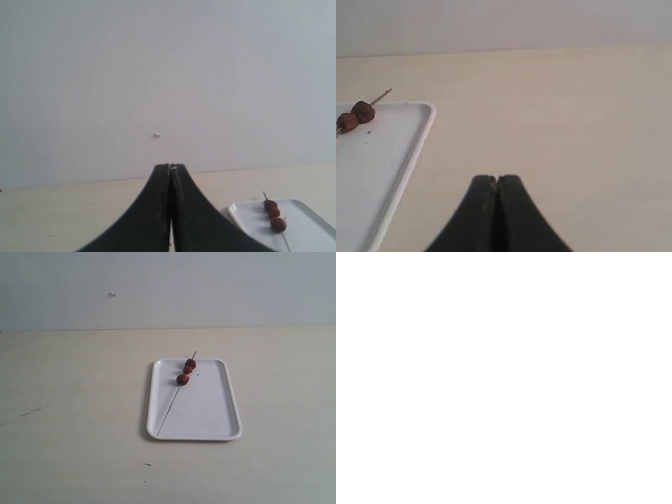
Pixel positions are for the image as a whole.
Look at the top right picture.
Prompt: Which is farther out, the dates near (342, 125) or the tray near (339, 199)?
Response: dates

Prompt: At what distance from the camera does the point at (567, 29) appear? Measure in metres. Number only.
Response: 0.649

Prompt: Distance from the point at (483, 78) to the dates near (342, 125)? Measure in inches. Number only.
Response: 8.1

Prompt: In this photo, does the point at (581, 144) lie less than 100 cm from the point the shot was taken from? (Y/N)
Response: Y

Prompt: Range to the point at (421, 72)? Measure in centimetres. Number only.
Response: 63.3

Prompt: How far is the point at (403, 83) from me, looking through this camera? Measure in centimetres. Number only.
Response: 60.8

